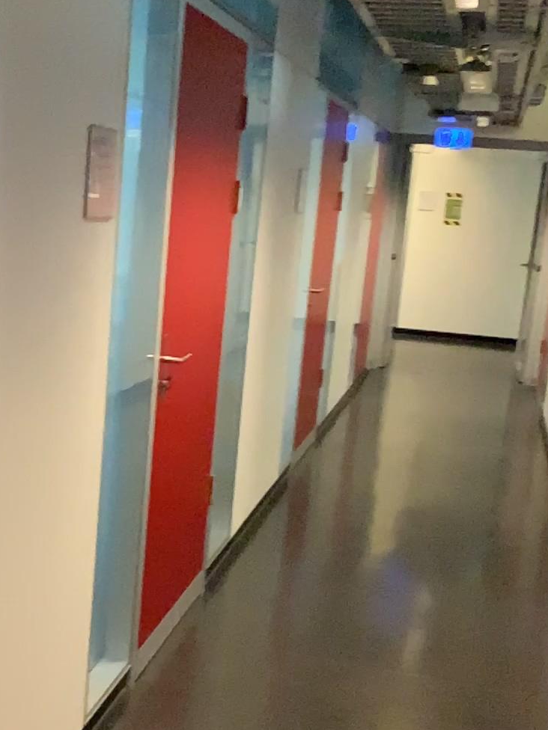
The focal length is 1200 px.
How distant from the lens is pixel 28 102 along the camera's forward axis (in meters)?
2.43

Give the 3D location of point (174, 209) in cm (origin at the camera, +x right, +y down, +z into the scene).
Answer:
(-33, -51, 392)

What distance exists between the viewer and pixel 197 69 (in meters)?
3.95

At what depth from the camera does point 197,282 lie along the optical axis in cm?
425

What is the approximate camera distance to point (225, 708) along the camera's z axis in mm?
3679

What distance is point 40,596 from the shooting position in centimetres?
283

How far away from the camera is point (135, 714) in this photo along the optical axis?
3591 millimetres

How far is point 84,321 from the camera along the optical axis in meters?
2.99

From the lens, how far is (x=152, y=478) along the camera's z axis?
12.9ft

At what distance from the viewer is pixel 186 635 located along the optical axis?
4258mm

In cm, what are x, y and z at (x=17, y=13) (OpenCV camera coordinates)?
(-50, -68, 231)
